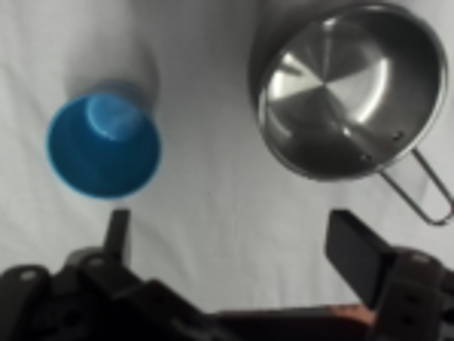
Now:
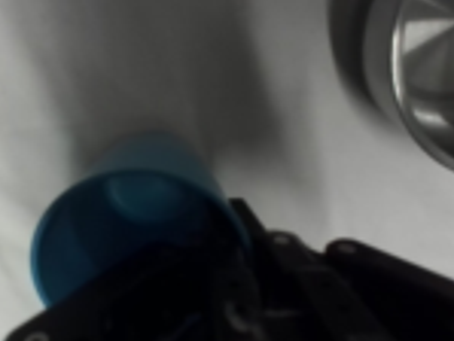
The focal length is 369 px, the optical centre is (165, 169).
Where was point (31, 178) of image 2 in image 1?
[52, 101]
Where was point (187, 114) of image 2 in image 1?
[156, 90]
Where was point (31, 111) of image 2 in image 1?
[65, 61]
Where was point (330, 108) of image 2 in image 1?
[239, 111]
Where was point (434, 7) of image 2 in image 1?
[304, 71]
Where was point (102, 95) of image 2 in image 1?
[109, 64]
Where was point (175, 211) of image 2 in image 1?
[133, 145]
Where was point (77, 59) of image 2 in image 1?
[101, 39]
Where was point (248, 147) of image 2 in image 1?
[187, 120]
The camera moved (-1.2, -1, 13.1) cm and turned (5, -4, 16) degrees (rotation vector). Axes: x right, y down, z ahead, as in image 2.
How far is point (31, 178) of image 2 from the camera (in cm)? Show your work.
Same point in image 1: (52, 101)
Lens distortion: small
With the camera's turn undone = (52, 101) rotated by (-5, 4, -16) degrees = (71, 164)
Parallax in x = 71 - 31 = 40 px
Pixels from centre = 71 - 165 = -94 px
Depth = (focal length * move right - pixels from centre * move ahead) / parallax = (369 * (-1.2) - (-94) * 13.1) / 40 = (-442.8 - (-1231.4)) / 40 = 788.6 / 40 = 19.7 cm
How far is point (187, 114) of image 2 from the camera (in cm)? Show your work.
Same point in image 1: (156, 90)
Lens distortion: small
With the camera's turn undone = (156, 90) rotated by (-5, 4, -16) degrees = (165, 125)
Parallax in x = 165 - 187 = -22 px
Pixels from centre = 165 - 165 = 0 px
Depth = (focal length * move right - pixels from centre * move ahead) / parallax = (369 * (-1.2) - 0 * 13.1) / (-22) = (-442.8 - 0) / (-22) = -442.8 / (-22) = 20.1 cm
